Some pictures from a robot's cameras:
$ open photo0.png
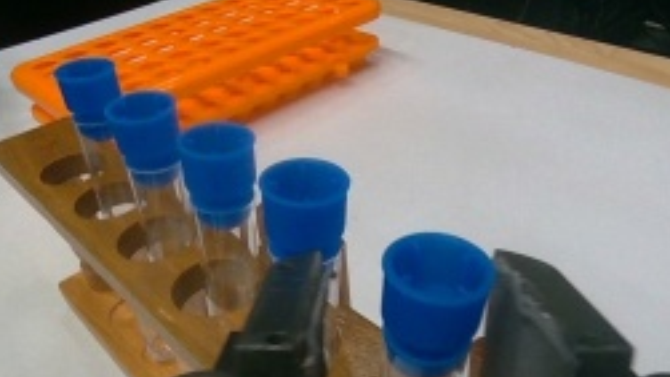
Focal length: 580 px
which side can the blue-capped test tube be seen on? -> left
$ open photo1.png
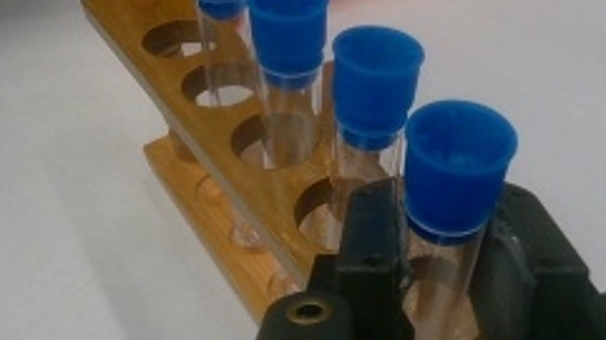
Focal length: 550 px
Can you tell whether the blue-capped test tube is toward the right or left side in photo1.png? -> right
